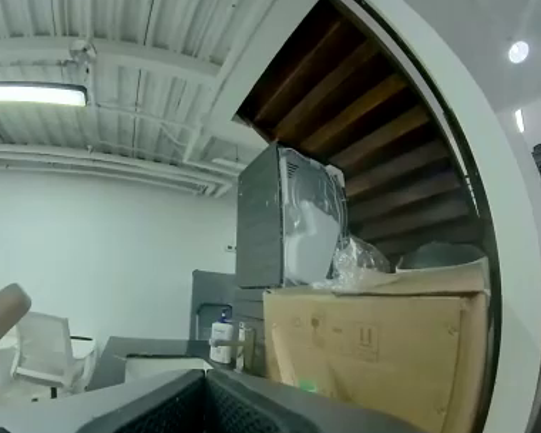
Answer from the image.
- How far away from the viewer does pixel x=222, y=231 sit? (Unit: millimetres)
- 3006 millimetres.
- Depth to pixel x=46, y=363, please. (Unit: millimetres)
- 683 millimetres.
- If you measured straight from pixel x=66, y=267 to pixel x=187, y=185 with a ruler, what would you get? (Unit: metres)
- 1.872 metres.
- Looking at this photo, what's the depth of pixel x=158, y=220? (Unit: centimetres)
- 251.0 centimetres.
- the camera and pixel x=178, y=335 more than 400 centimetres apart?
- No.
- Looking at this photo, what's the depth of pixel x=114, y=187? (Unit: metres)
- 2.302 metres.
